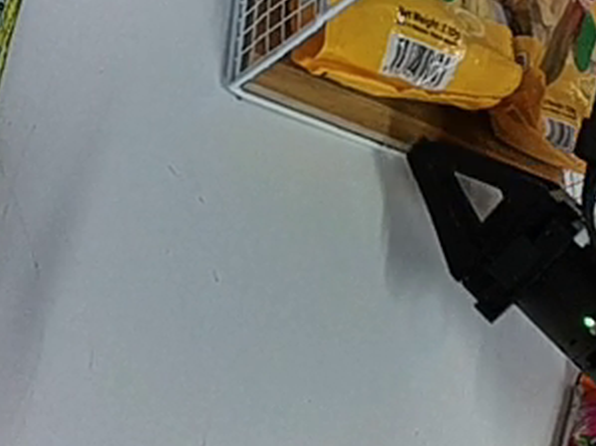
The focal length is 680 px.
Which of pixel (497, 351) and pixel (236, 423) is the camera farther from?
Pixel (497, 351).

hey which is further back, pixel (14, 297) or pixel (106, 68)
Pixel (106, 68).

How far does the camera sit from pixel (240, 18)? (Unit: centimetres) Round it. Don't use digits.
Thirty-seven centimetres.

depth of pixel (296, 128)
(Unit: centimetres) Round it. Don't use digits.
Thirty-eight centimetres.

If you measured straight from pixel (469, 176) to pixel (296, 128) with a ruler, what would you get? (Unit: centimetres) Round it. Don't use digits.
Ten centimetres.

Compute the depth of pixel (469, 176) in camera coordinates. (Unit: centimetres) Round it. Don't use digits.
Thirty-seven centimetres.

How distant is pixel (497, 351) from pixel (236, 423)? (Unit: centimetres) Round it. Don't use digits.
Twenty centimetres.

